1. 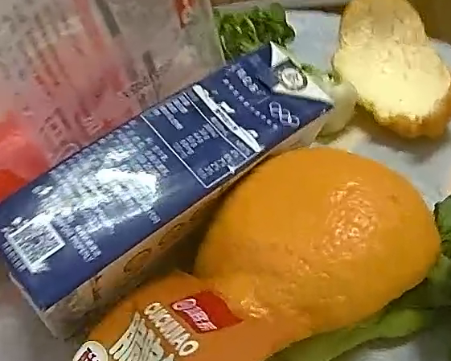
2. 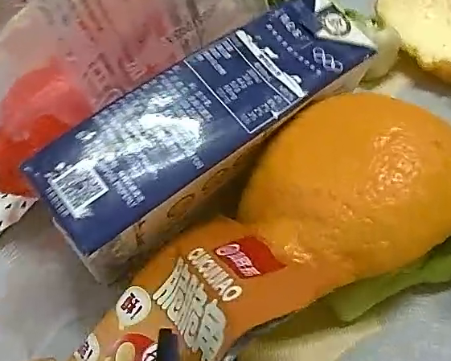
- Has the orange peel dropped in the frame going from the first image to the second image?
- no
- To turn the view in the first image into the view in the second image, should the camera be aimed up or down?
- down
